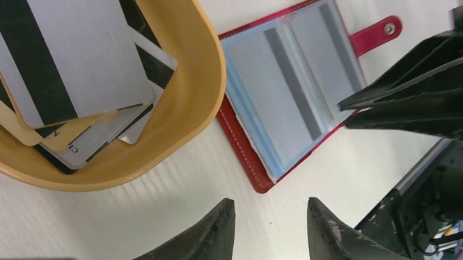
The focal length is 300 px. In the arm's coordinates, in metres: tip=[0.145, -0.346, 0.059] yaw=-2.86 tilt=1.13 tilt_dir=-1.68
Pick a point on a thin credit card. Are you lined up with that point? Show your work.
Thin credit card: at (61, 46)
Going straight down, the gripper lands at: (220, 204)
Gap right in the picture ≈ -0.087 m
Gap up in the picture ≈ 0.069 m
Picture right, in the arm's axes = (cos(yaw), sin(yaw)) = (cos(-2.86), sin(-2.86)) = (-0.961, -0.278)
Picture up, in the arm's axes = (-sin(yaw), cos(yaw)) = (0.278, -0.961)
Move = gap right × picture right + gap up × picture up = -0.087 × (-0.961, -0.278) + 0.069 × (0.278, -0.961) = (0.103, -0.042) m
New position = tip + move = (0.145, -0.346) + (0.103, -0.042) = (0.248, -0.388) m
Length of the move = √(0.103² + (-0.042)²) = 0.111 m
Lined up (within 0.02 m)? 0.111 ≥ 0.02, so no
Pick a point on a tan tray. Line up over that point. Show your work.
Tan tray: at (188, 106)
Going straight down, the gripper lands at: (220, 204)
Gap right in the picture ≈ -0.029 m
Gap up in the picture ≈ 0.054 m
Picture right, in the arm's axes = (cos(yaw), sin(yaw)) = (cos(-2.86), sin(-2.86)) = (-0.961, -0.278)
Picture up, in the arm's axes = (-sin(yaw), cos(yaw)) = (0.278, -0.961)
Move = gap right × picture right + gap up × picture up = -0.029 × (-0.961, -0.278) + 0.054 × (0.278, -0.961) = (0.043, -0.044) m
New position = tip + move = (0.145, -0.346) + (0.043, -0.044) = (0.188, -0.390) m
Length of the move = √(0.043² + (-0.044)²) = 0.062 m
Lined up before the move (within 0.02 m)? 0.062 ≥ 0.02, so no
